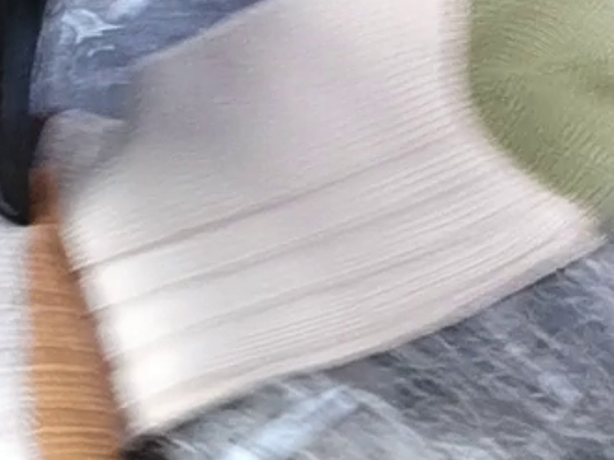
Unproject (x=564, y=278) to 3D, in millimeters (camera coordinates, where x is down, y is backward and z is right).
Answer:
(9, -123, 53)

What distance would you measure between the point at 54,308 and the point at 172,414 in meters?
0.029

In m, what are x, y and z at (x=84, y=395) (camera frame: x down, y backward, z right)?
(0.029, -0.102, -0.038)

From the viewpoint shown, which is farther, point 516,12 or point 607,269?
point 516,12

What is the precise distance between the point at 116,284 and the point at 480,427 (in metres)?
0.075

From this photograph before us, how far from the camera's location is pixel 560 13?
0.485 ft

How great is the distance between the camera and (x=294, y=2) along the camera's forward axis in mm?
155

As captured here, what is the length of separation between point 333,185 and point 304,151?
0.010 m

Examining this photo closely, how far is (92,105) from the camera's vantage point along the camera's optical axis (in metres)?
0.155

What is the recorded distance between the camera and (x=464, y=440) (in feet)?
0.363

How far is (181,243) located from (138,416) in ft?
0.115

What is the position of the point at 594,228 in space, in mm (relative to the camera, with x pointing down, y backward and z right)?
(-1, -128, 62)

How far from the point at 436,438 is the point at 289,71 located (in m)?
0.087

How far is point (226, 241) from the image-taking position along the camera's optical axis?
125 mm

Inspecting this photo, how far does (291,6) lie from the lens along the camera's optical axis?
15.4 cm

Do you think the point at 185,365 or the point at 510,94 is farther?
the point at 510,94

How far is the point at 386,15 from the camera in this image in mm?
149

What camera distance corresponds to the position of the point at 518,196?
12.9 centimetres

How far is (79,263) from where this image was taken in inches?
4.81

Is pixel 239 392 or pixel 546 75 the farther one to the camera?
pixel 546 75
